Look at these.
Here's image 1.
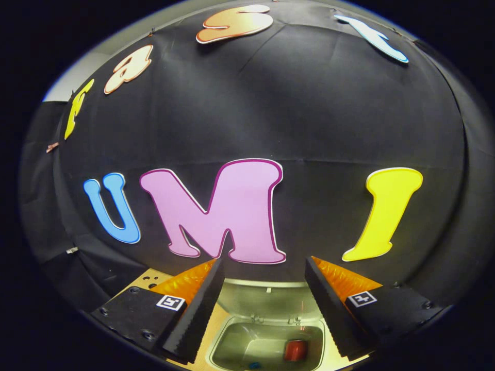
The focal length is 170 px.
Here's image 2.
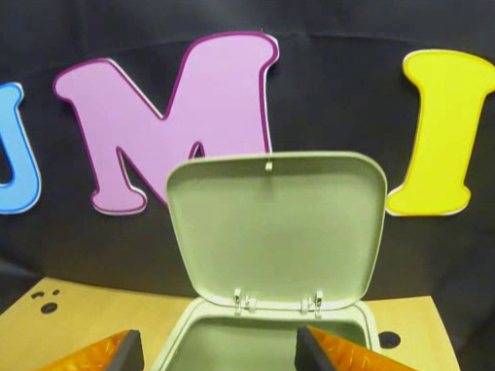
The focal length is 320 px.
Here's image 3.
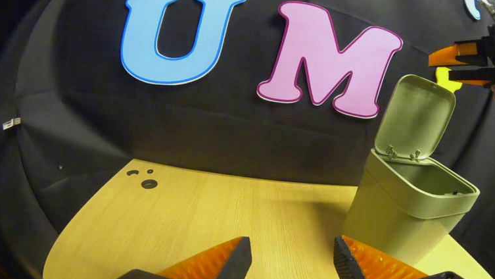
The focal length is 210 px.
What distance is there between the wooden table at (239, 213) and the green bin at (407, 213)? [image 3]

15.6 inches

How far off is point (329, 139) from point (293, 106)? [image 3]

6.3 inches

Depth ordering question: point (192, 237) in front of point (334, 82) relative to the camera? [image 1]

no

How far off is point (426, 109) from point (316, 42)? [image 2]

7.1 inches

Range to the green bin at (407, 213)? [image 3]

8.9 inches

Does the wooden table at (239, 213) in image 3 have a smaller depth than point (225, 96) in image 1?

no

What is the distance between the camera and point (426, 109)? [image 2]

14.7 inches

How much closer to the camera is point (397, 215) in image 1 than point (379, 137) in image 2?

6.1 inches

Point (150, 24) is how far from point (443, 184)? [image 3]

32.4 inches

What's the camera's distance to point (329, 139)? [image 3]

22.9 inches

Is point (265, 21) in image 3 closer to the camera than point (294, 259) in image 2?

no

